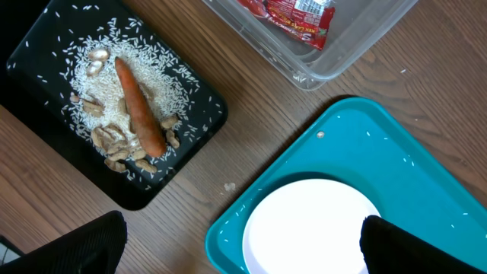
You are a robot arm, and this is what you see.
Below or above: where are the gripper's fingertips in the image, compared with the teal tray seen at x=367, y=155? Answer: below
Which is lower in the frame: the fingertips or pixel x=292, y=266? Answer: pixel x=292, y=266
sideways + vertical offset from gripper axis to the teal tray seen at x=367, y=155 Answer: 15.9 cm to the right and 8.8 cm down
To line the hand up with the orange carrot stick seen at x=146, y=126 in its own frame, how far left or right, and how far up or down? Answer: 11.9 cm to the left and 4.7 cm down
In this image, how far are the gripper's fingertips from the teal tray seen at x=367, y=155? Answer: about 27.4 cm
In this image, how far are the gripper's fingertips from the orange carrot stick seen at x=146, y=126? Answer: about 24.1 cm
